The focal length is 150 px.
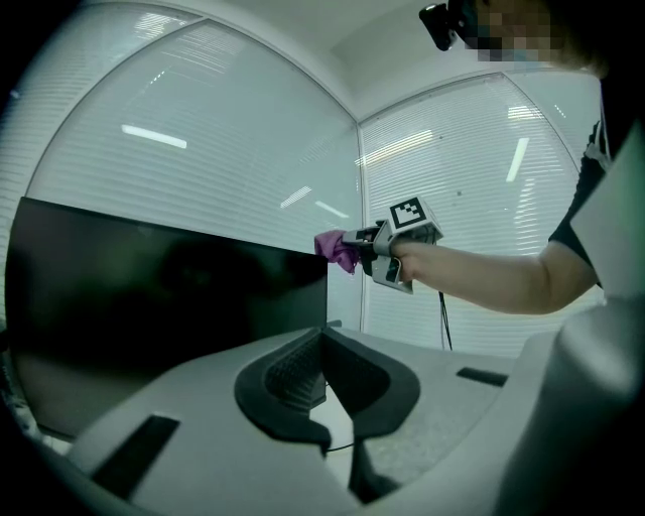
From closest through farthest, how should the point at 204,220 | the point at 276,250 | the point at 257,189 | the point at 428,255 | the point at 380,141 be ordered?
the point at 428,255 < the point at 276,250 < the point at 204,220 < the point at 257,189 < the point at 380,141

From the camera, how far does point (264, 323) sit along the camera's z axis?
23.1 cm

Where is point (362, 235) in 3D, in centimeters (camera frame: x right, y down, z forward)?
(7.8, -4.3, 29.2)

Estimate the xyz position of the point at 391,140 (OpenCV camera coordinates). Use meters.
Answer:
(0.447, -0.758, 0.796)

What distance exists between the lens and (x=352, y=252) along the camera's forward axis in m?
0.34

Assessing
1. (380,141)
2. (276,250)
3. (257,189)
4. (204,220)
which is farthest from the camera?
(380,141)

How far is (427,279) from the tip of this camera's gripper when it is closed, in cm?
18.0

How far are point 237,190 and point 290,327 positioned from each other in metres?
0.38

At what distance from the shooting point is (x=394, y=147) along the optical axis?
779mm

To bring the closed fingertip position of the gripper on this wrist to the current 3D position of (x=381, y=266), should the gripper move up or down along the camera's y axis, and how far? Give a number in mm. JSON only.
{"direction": "up", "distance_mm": 37}

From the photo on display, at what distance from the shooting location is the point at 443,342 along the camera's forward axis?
509 mm

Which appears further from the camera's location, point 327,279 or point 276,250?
point 327,279

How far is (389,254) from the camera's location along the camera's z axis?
23.9 centimetres

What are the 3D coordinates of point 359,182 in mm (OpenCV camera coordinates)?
(228, -464, 879)

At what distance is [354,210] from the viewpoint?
79.9cm

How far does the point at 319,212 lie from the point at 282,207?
17.5 cm

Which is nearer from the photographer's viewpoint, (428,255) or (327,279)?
(428,255)

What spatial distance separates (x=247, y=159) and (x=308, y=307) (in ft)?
1.51

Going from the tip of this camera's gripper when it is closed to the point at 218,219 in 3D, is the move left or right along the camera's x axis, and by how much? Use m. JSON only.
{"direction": "left", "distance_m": 0.273}

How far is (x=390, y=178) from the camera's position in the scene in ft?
2.58

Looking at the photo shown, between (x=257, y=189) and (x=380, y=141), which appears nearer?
(x=257, y=189)

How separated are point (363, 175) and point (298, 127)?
1.681 feet

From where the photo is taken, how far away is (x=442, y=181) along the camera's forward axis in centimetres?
58.9

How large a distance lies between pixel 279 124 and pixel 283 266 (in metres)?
0.59

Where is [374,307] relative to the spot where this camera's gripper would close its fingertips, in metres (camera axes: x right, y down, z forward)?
(0.267, 0.216, 0.655)

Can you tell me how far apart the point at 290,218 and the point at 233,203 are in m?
0.19

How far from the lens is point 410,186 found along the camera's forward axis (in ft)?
2.31
